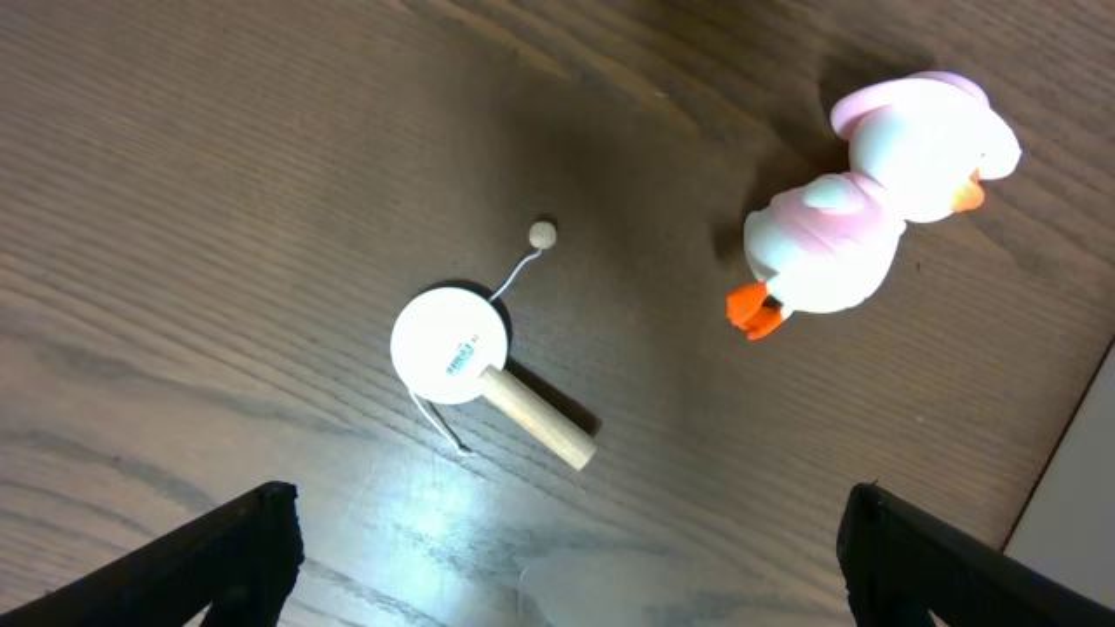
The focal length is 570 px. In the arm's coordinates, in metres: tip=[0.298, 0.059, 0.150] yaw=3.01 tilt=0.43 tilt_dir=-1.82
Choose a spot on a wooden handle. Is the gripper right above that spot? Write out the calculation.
Wooden handle: at (513, 397)
Spot straight below the gripper: (540, 378)
Gap right in the picture ≈ -0.012 m
Gap up in the picture ≈ -0.008 m
Picture right, in the arm's axes = (cos(yaw), sin(yaw)) = (cos(3.01), sin(3.01)) = (-0.991, 0.131)
Picture up, in the arm's axes = (-sin(yaw), cos(yaw)) = (-0.131, -0.991)
Move = gap right × picture right + gap up × picture up = -0.012 × (-0.991, 0.131) + (-0.008) × (-0.131, -0.991) = (0.013, 0.006) m
New position = tip + move = (0.298, 0.059) + (0.013, 0.006) = (0.311, 0.065) m
Distance to move = √(0.013² + 0.006²) = 0.014 m
Lined up (within 0.02 m)? 0.014 < 0.02, so yes
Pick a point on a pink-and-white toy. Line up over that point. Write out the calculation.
Pink-and-white toy: at (919, 124)
Spot straight below the gripper: (540, 378)
Gap right in the picture ≈ 0.137 m
Gap up in the picture ≈ 0.101 m
Picture right, in the arm's axes = (cos(yaw), sin(yaw)) = (cos(3.01), sin(3.01)) = (-0.991, 0.131)
Picture up, in the arm's axes = (-sin(yaw), cos(yaw)) = (-0.131, -0.991)
Move = gap right × picture right + gap up × picture up = 0.137 × (-0.991, 0.131) + 0.101 × (-0.131, -0.991) = (-0.149, -0.082) m
New position = tip + move = (0.298, 0.059) + (-0.149, -0.082) = (0.149, -0.023) m
Distance to move = √((-0.149)² + (-0.082)²) = 0.170 m
Already lined up (within 0.02 m)? 0.170 ≥ 0.02, so no
